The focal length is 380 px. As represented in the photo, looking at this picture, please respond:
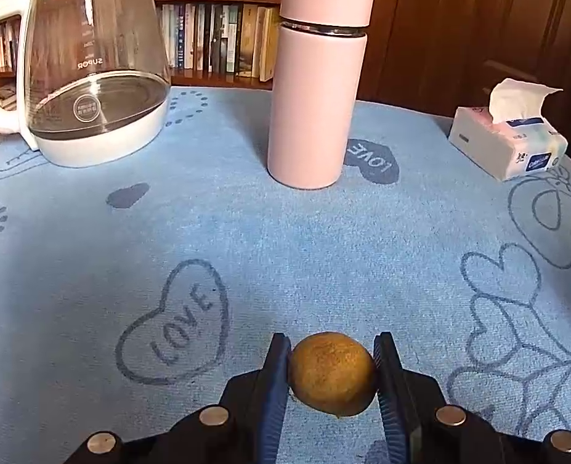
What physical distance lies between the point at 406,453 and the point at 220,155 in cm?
29.8

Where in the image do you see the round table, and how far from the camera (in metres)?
[90,272], 0.212 metres

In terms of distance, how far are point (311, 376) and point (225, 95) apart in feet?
1.282

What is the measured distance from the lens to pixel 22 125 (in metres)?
0.289

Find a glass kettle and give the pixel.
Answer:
(90, 56)

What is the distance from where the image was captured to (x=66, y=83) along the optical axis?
0.865ft

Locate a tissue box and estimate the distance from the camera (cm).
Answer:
(512, 143), 32.3 cm

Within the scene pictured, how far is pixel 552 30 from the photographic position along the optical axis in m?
0.783

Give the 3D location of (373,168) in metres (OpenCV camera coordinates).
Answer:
(0.080, -0.058, 0.336)

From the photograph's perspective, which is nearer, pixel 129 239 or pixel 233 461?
pixel 233 461

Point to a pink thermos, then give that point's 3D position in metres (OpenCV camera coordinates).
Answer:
(321, 81), at (0.023, -0.104, 0.246)

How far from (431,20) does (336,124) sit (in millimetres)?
915

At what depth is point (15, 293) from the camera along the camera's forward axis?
19.0 centimetres

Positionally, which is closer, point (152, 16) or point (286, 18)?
point (286, 18)

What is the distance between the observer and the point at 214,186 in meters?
0.290

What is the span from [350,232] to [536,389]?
16.2cm

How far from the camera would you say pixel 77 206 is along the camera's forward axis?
256 millimetres

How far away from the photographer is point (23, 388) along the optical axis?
14.9cm

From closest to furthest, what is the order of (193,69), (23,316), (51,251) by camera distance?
(23,316) < (51,251) < (193,69)

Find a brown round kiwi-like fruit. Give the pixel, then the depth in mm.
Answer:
(333, 374), 103 mm

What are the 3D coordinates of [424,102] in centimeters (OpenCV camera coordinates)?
(41.8, -40.5, 106.6)

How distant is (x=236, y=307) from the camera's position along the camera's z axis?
0.206 m
